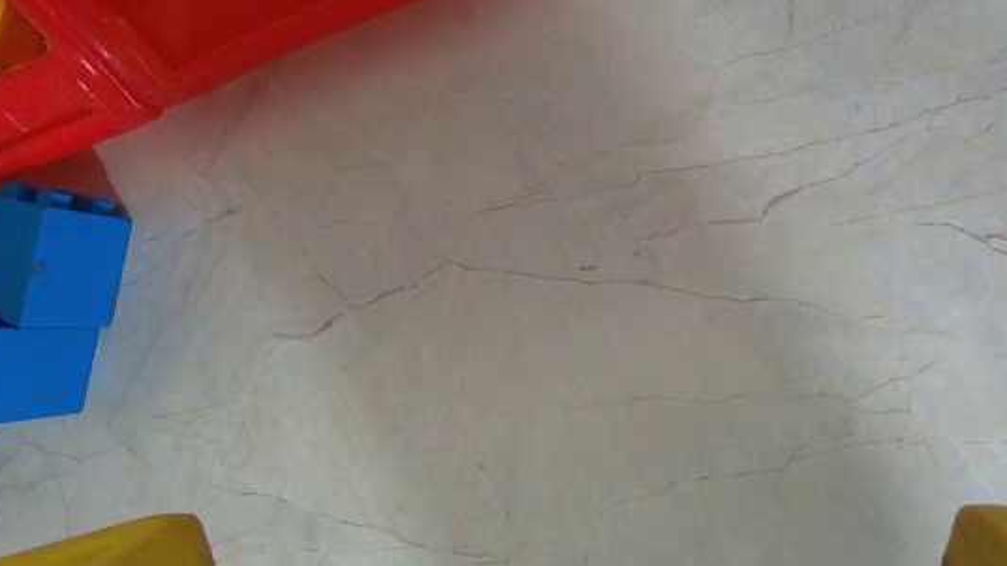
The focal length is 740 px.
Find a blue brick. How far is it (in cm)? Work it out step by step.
Pixel: (49, 247)
Edges: (33, 326), (57, 191)
Size in the image = √((57 − 33)² + (326 − 191)²) = 137 px
Real size ≈ 4.4 cm
Distance = focal length × real size ÷ size in the image = 740 × 4.4 ÷ 137 = 23.8 cm
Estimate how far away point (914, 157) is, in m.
0.180
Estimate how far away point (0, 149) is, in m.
0.231
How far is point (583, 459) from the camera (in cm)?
20.2
